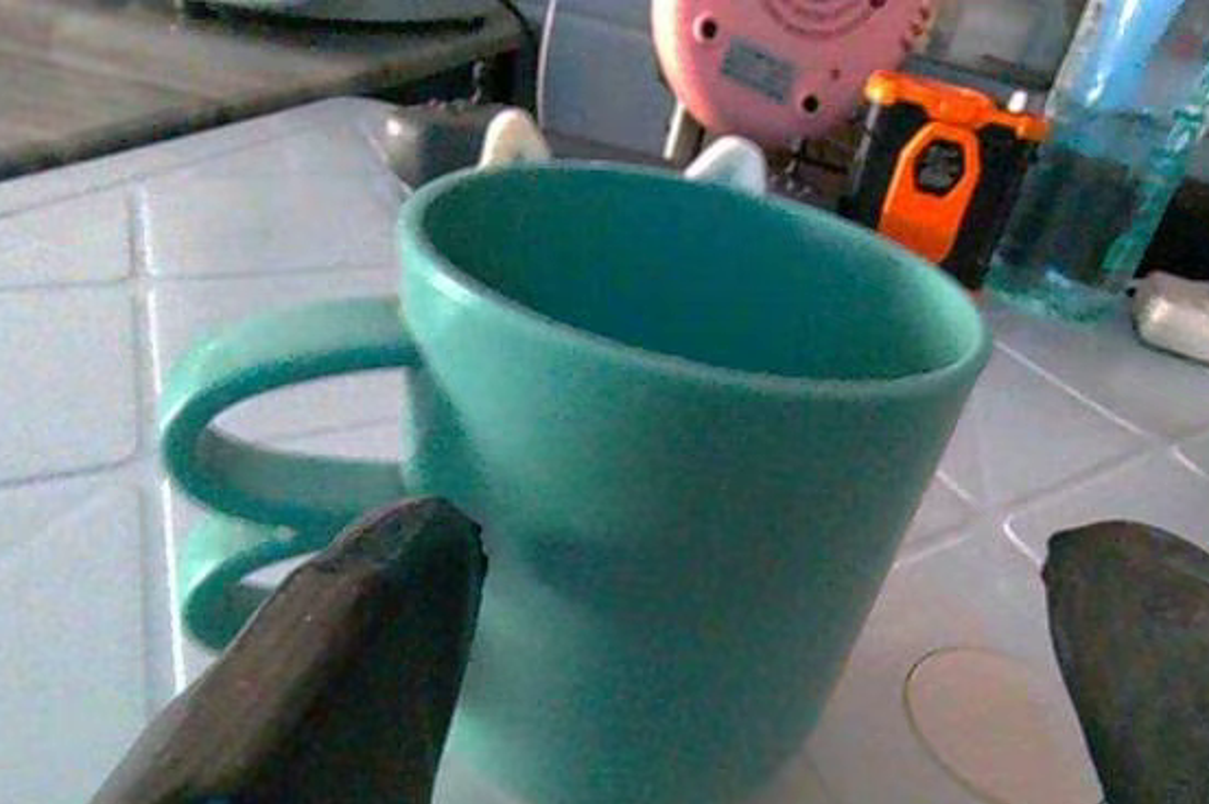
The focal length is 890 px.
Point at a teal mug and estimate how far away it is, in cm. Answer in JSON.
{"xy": [678, 473], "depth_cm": 9.7}
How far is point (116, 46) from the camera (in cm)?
48.5
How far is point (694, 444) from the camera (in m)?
0.095
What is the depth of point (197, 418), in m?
0.107
